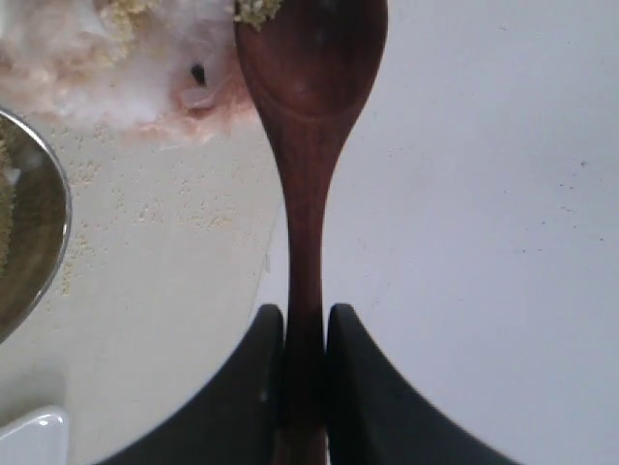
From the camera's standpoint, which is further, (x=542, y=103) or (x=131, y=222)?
(x=542, y=103)

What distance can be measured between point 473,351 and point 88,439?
0.37 metres

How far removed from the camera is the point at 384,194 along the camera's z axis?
50.2 centimetres

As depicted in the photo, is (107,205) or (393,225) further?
(393,225)

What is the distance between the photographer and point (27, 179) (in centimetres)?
24.3

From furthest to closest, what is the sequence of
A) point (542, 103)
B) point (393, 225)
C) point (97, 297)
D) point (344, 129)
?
point (393, 225) > point (542, 103) > point (97, 297) > point (344, 129)

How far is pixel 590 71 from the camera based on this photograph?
0.40m

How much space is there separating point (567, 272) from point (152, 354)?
0.39 m

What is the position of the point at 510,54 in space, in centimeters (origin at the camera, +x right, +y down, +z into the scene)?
(18.1, -14.1, 42.9)

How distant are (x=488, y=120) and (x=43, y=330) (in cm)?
40.7

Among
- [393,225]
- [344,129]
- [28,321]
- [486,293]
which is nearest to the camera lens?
[344,129]

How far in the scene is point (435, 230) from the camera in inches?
18.91

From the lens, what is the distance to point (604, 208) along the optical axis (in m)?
0.41

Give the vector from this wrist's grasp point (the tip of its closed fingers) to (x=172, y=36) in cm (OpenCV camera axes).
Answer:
(-3.6, -8.0, 1.0)

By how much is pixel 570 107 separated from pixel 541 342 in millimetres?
212

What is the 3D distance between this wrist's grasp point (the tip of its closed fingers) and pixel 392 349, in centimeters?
42.5

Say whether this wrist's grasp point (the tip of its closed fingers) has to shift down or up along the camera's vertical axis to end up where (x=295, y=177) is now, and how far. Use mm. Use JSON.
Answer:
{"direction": "up", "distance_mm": 40}

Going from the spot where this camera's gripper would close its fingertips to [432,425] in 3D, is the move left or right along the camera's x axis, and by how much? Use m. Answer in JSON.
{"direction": "right", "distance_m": 0.019}

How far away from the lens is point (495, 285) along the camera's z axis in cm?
45.8

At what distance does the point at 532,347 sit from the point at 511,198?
140 mm

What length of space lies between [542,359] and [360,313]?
0.18 m

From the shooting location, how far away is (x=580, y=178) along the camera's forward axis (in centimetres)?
41.5

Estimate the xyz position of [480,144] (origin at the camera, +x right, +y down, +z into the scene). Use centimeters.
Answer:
(16.3, -6.4, 45.1)

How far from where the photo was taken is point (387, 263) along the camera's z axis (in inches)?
20.07

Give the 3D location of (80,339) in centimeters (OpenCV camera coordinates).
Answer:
(-17.6, 9.8, 37.5)

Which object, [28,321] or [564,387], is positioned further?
[564,387]

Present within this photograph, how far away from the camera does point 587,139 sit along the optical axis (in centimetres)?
40.9
